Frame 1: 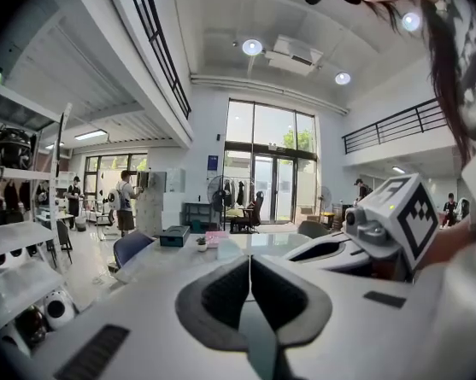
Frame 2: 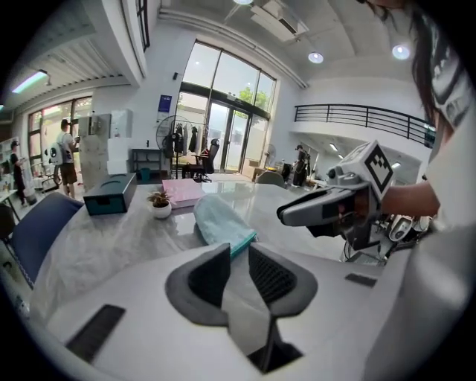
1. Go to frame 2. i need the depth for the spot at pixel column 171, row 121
2.32 metres
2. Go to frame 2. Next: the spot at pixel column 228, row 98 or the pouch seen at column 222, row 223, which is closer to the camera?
The pouch seen at column 222, row 223
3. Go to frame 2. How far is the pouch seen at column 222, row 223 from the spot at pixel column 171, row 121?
3.15 metres
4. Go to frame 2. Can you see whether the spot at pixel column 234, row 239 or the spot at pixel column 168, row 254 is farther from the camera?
The spot at pixel column 234, row 239
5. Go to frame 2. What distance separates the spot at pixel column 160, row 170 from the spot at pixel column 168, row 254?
3.00 metres
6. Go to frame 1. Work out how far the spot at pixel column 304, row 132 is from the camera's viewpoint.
4.16 metres
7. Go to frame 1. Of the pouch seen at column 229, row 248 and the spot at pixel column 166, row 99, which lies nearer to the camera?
The pouch seen at column 229, row 248
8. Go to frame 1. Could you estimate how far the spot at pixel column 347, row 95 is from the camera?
3.29 metres
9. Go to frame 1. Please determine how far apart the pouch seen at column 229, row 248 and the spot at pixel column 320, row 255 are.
0.56 metres
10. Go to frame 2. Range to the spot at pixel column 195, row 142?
2.79 metres
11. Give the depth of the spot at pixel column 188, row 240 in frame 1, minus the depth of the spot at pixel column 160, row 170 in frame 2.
-1.67 metres
